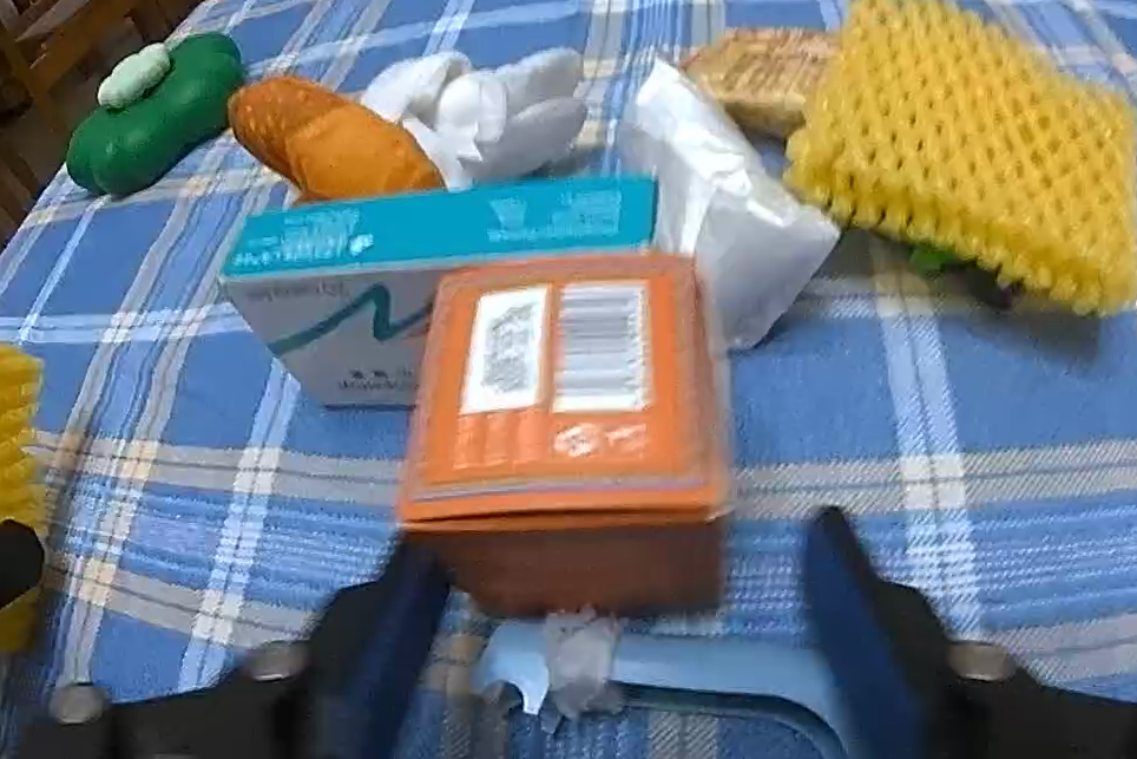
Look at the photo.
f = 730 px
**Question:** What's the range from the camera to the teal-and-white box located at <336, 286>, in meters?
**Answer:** 0.127 meters

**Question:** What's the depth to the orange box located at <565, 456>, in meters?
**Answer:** 0.093 meters

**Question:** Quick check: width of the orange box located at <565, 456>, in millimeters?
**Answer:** 44 millimeters

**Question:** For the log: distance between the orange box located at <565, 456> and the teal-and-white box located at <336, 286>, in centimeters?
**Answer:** 6.2 centimeters

